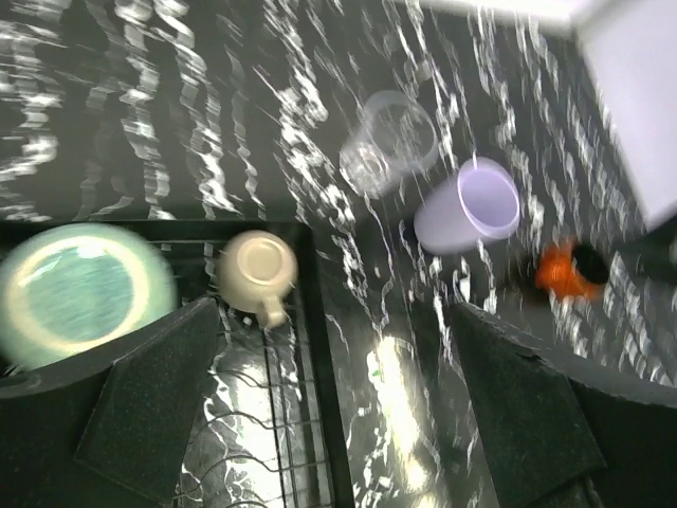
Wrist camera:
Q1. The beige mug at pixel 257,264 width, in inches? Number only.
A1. 2.5

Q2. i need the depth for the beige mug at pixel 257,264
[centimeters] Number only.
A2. 33.4

